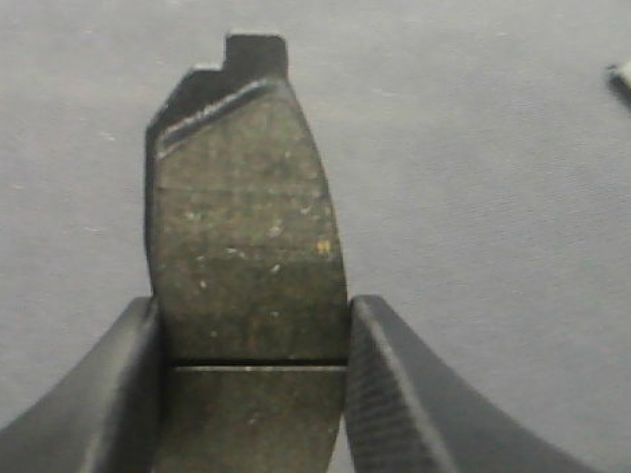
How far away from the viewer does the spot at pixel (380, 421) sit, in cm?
10.1
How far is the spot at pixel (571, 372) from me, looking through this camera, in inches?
16.0
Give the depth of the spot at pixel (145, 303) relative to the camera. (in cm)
11.0
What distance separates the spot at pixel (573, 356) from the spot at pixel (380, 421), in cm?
34.4
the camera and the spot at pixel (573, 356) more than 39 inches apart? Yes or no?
no
